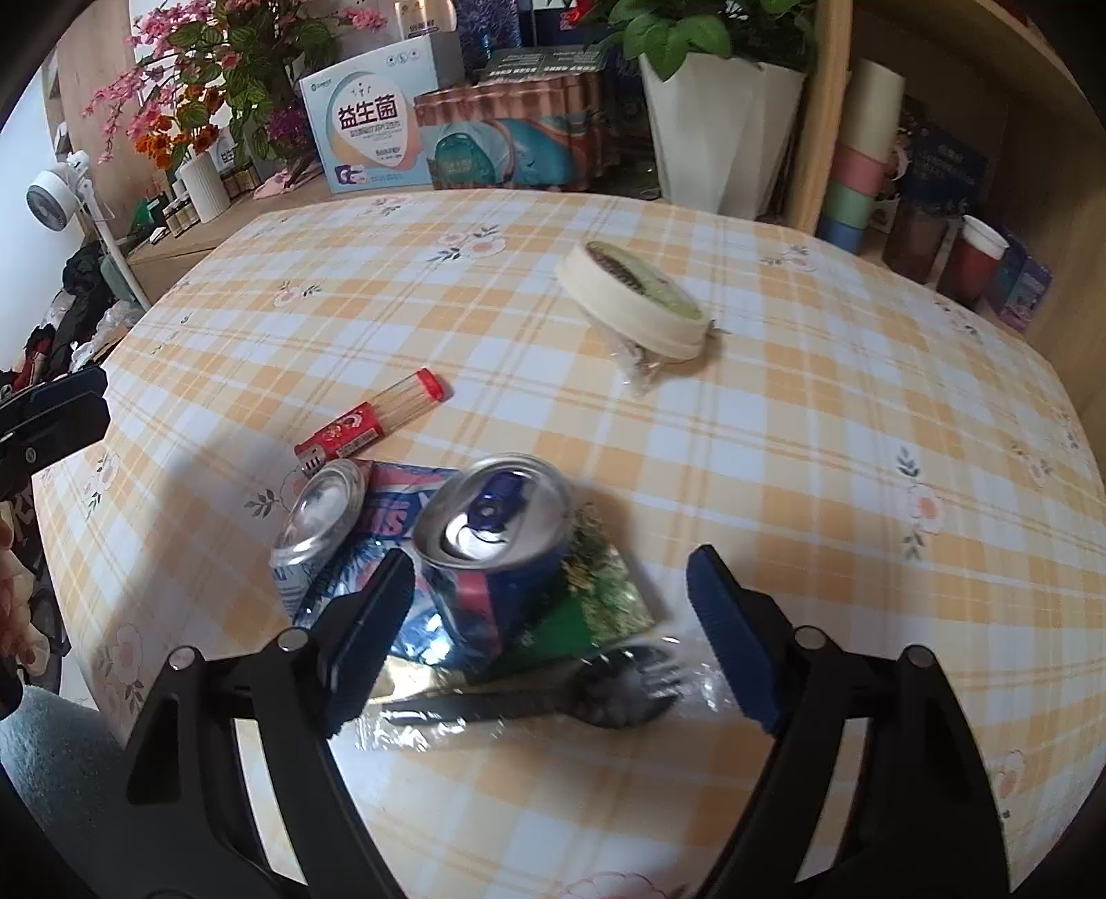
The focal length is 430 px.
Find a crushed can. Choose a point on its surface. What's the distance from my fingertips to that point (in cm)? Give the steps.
Where the fingertips would meet: pixel (557, 561), depth: about 12.9 cm
Crushed can: pixel (489, 541), depth: about 12.3 cm
Forward = object depth - fingertip depth = 12.3 - 12.9 = -0.6 cm
Right of the fingertips: about -2.0 cm
Down from the fingertips: about -0.7 cm
Total distance = sqrt(forward^2 + right^2 + down^2) = sqrt((-0.6)^2 + (-2.0)^2 + (-0.7)^2) = 2.2 cm
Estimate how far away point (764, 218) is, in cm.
38.4
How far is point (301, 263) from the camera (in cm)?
34.1
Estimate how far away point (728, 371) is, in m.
0.22
